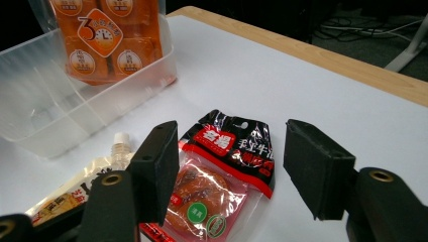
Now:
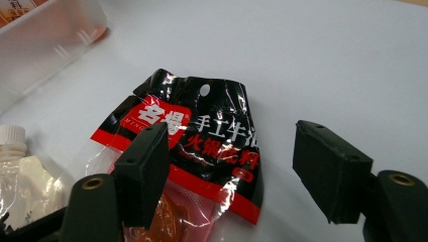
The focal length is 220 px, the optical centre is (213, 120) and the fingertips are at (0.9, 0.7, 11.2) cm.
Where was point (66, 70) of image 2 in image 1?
[148, 101]
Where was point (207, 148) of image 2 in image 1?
[244, 157]
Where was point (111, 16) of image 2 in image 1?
[179, 70]
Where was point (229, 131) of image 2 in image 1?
[258, 149]
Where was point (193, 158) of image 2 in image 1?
[237, 162]
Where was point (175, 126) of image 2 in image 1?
[225, 144]
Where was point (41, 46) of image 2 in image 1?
[139, 87]
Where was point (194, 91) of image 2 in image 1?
[237, 125]
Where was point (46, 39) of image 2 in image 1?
[143, 83]
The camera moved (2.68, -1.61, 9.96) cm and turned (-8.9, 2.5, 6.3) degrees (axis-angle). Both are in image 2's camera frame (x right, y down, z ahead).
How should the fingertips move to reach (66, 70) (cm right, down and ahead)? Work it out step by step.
Match in image 1: (148, 101)
Lens distortion: small
With the camera's turn undone = (148, 101) rotated by (8.9, -2.5, -6.3) degrees = (132, 74)
Shift in x = 132 - 66 = 66 px
Pixels from centre = 132 - 213 = -81 px
Depth = (focal length * move right - pixels from centre * move ahead) / shift = (220 * 2.68 - (-81) * 9.96) / 66 = (589.6 - (-806.76)) / 66 = 1396.36 / 66 = 21.2 cm
Right of the camera ~ -14.4 cm
Down from the camera ~ -5.0 cm
Offset = (right, down, depth) - fingertips = (-14.4, -5.0, 21.2) - (0.9, 0.7, 11.2) = (-15.3, -5.7, 10.0) cm
Would closing now pinch that exact spot? no
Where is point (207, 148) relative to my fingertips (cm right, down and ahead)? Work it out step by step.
Match in image 1: (244, 157)
Lens distortion: small
With the camera's turn undone = (244, 157) rotated by (8.9, -2.5, -6.3) degrees = (236, 119)
Shift in x = 236 - 207 = 29 px
Pixels from centre = 236 - 213 = 23 px
Depth = (focal length * move right - pixels from centre * move ahead) / shift = (220 * 2.68 - 23 * 9.96) / 29 = (589.6 - 229.08) / 29 = 360.52 / 29 = 12.4 cm
Right of the camera = (x - centre x) * depth / focal length = (207 - 213) * 12.4 / 220 = -0.3 cm
Down from the camera = (y - centre y) * depth / focal length = (148 - 120) * 12.4 / 220 = 1.6 cm
Offset = (right, down, depth) - fingertips = (-0.3, 1.6, 12.4) - (0.9, 0.7, 11.2) = (-1.2, 0.9, 1.2) cm
Would closing now pinch that exact spot? maybe
